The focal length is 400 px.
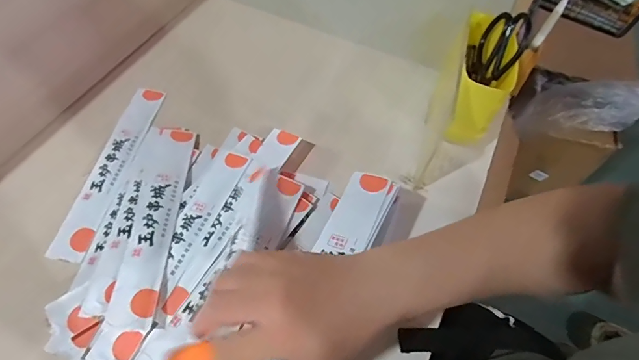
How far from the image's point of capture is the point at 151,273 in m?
0.439

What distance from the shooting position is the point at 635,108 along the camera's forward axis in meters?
0.814

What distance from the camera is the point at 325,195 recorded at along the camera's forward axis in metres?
0.532

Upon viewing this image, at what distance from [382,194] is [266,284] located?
7.64 inches

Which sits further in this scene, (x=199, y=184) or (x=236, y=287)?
(x=199, y=184)

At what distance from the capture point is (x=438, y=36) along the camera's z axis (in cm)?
66.2

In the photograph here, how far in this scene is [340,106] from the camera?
1.972 ft

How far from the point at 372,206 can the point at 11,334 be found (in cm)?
40.7

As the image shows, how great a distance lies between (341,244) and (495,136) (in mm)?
308

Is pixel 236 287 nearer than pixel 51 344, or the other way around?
pixel 236 287

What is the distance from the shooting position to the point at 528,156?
1023 millimetres

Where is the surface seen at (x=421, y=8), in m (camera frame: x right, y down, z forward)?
(0.162, -0.272, 0.640)

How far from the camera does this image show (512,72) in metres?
0.497

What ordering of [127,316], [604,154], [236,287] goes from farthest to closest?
[604,154], [127,316], [236,287]

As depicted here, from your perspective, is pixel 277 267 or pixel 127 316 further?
pixel 127 316

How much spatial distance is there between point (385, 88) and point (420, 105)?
6.9cm

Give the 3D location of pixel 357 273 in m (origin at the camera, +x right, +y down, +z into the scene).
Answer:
(0.028, 0.068, 0.291)

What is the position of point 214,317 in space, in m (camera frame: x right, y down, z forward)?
(-0.072, 0.094, 0.277)

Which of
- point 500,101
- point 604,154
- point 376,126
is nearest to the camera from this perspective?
point 500,101

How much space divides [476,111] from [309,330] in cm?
36.4

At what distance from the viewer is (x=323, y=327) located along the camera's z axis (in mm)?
266

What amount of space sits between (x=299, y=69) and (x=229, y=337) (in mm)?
488

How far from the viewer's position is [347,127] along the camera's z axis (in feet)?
1.937
